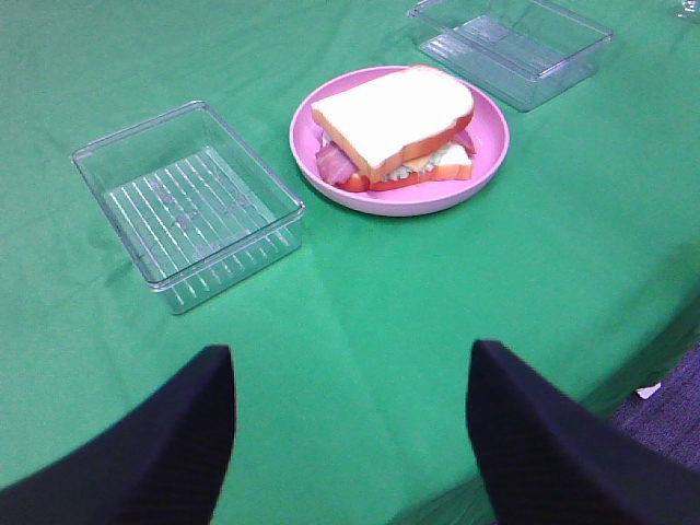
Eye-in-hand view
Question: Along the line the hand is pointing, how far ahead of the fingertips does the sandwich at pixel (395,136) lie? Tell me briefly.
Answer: 37.6 cm forward.

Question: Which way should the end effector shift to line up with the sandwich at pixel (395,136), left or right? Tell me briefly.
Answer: Right, judging by the image.

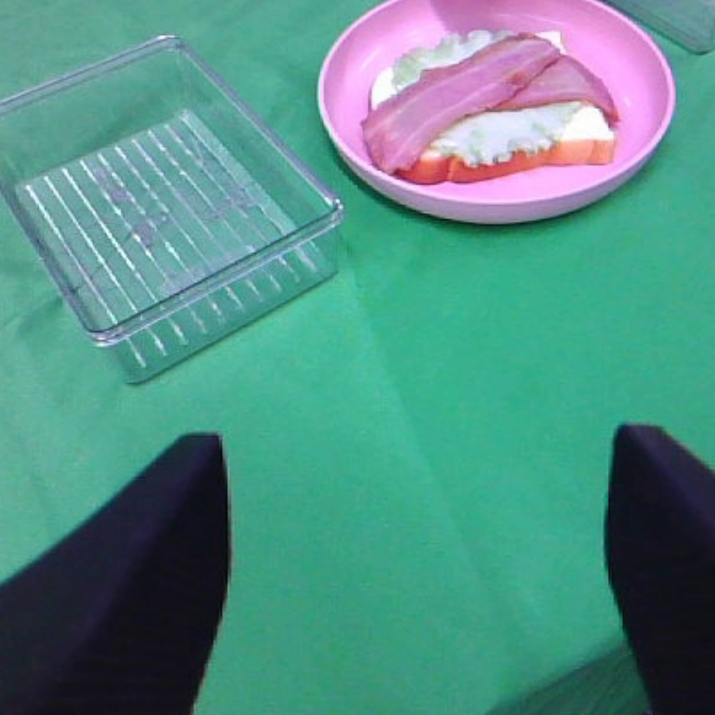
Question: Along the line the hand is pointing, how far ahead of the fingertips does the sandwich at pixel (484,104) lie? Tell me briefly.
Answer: 40.6 cm forward.

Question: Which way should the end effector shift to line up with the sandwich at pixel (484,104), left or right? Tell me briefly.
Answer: Right, judging by the image.

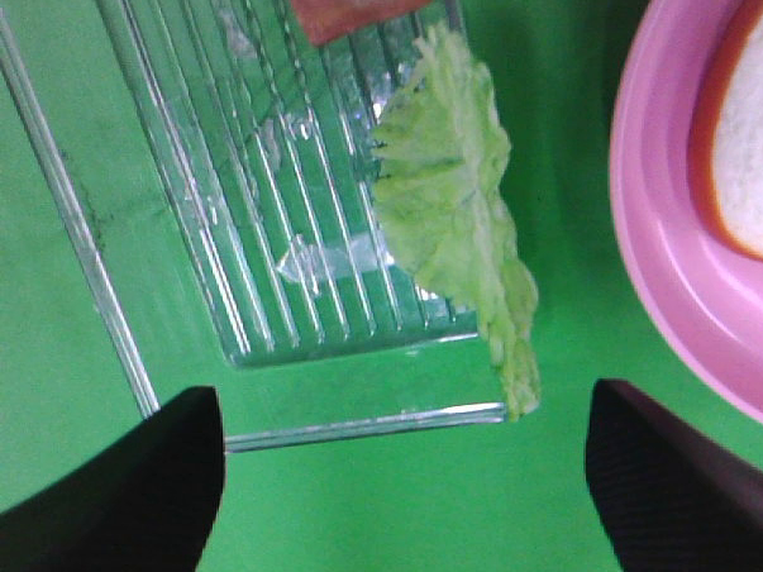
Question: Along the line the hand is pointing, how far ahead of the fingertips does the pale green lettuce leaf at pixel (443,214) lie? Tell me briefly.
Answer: 10.8 cm forward.

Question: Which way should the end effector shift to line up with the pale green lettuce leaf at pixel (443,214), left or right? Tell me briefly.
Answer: Right, judging by the image.

